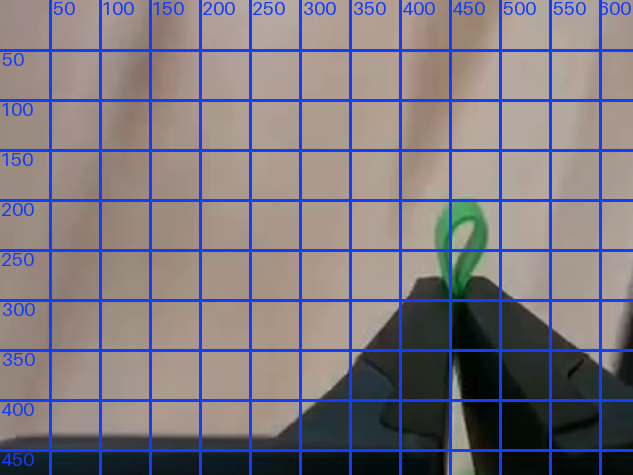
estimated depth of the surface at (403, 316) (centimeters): 8.8
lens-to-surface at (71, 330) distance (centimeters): 21.4
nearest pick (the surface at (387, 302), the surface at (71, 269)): surface at (71, 269)
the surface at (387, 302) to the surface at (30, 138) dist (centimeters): 13.3
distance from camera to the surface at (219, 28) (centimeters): 21.8
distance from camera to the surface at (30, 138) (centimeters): 20.6
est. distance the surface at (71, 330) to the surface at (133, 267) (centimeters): 2.6
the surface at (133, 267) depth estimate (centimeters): 21.8
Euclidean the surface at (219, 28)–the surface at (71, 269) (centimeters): 9.2
